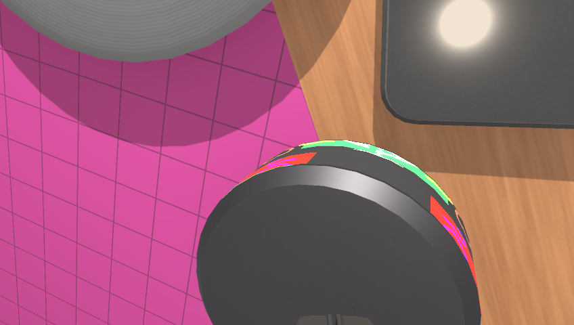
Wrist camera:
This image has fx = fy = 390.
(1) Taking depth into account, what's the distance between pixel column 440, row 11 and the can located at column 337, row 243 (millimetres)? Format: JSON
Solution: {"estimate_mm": 67}
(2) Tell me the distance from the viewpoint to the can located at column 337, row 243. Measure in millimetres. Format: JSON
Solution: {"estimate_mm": 104}
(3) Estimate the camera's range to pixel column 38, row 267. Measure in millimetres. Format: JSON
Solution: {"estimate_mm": 209}
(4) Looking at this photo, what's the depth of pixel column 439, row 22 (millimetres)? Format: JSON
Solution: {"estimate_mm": 104}
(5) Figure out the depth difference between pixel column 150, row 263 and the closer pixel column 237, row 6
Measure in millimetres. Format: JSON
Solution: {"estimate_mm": 65}
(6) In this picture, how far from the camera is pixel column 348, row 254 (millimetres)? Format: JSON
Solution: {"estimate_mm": 104}
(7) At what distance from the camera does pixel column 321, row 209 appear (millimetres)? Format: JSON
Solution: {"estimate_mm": 102}
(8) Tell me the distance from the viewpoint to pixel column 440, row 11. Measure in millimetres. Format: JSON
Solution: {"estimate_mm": 103}
